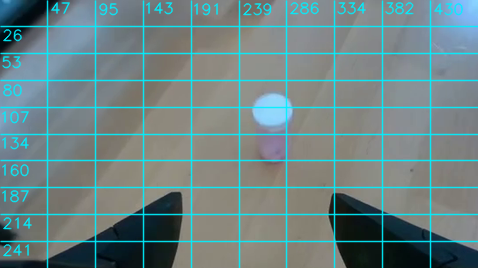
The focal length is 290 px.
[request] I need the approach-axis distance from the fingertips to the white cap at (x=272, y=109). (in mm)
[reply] 95 mm more.
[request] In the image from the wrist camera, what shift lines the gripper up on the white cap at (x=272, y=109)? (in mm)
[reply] That's 18 mm to the right and 23 mm up.
